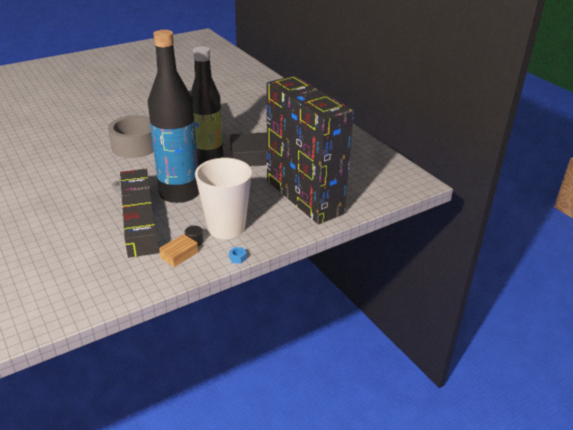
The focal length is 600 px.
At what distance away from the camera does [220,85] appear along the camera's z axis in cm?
152.9

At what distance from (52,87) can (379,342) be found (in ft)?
3.607

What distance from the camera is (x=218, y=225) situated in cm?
99.8

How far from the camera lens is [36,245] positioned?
997 mm

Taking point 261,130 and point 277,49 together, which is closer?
point 261,130

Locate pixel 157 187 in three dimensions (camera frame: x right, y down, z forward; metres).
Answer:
(-0.245, -0.052, 1.142)

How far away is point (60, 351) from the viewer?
84.2 centimetres

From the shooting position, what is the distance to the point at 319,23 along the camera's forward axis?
5.059ft

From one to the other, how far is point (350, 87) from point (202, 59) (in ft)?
1.717

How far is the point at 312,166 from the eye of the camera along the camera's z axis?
1009 millimetres

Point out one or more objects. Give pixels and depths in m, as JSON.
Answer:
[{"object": "bottle", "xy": [172, 126], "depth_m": 1.012}, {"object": "nut", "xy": [237, 255], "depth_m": 0.961}, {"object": "box", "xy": [138, 213], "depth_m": 1.005}, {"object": "cup", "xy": [224, 200], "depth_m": 0.959}]

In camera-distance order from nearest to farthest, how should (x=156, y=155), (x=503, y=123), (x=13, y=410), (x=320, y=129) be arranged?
(x=320, y=129)
(x=156, y=155)
(x=503, y=123)
(x=13, y=410)

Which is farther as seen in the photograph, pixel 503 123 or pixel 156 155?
pixel 503 123

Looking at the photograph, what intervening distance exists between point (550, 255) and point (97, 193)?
154.2cm

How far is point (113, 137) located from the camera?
121.4cm

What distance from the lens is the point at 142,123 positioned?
1.276 m

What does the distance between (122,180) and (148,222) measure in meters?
0.144

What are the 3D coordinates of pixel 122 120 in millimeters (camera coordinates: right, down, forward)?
(-344, -198, 1263)
